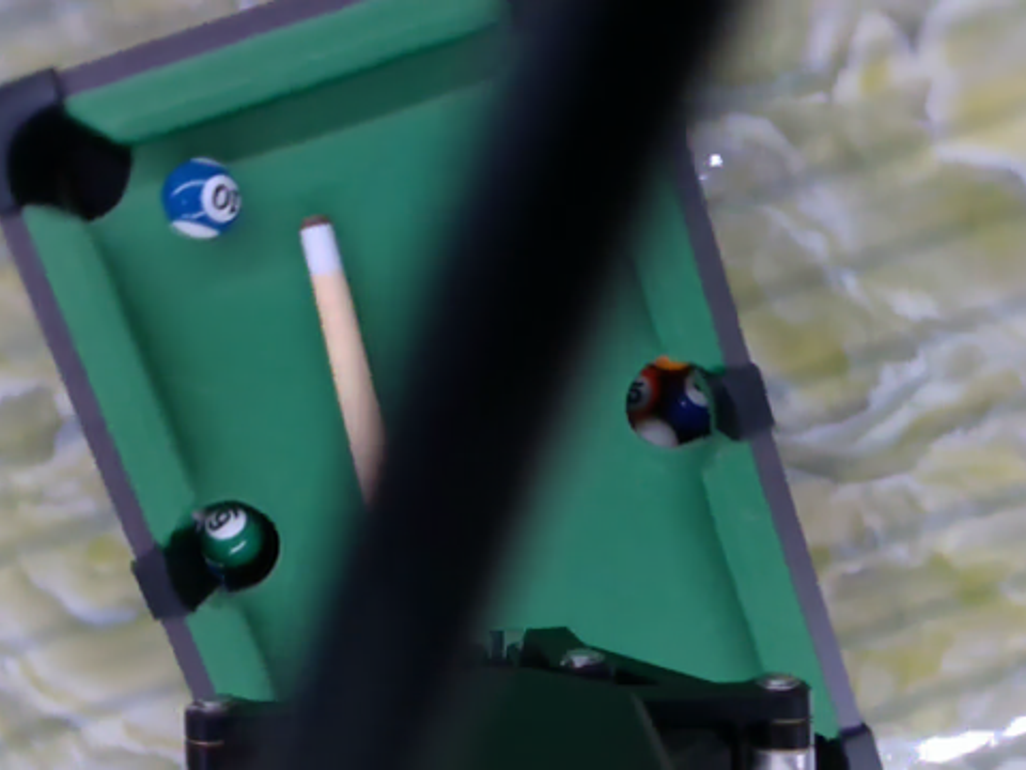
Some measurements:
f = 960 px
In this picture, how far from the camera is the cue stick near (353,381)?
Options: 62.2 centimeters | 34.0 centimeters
34.0 centimeters
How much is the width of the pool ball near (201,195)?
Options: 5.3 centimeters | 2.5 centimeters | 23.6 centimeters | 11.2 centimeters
2.5 centimeters
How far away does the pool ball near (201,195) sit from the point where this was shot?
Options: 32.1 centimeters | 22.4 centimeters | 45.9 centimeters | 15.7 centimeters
32.1 centimeters
